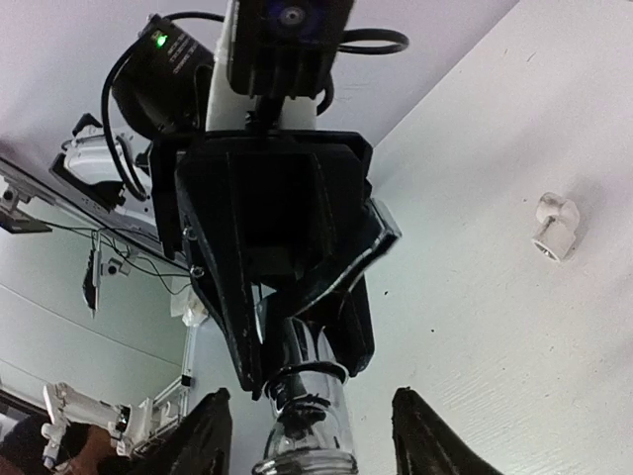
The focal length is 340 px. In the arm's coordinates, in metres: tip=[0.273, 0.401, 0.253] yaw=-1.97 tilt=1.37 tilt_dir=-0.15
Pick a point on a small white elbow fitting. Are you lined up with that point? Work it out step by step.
Small white elbow fitting: at (557, 213)
Going straight down, the gripper lands at: (316, 408)
Offset right in the image ≈ 0.102 m
Offset up in the image ≈ 0.171 m
Image right, in the arm's axes = (cos(yaw), sin(yaw)) = (cos(-1.97), sin(-1.97)) = (-0.389, -0.921)
Image up, in the arm's axes = (-sin(yaw), cos(yaw)) = (0.921, -0.389)
Move = offset right × image right + offset up × image up = 0.102 × (-0.389, -0.921) + 0.171 × (0.921, -0.389) = (0.118, -0.160) m
Goal = tip + move = (0.273, 0.401) + (0.118, -0.160) = (0.391, 0.241) m
Length of the move = √(0.118² + (-0.160)²) = 0.199 m
Lined up (within 0.02 m)? 0.199 ≥ 0.02, so no
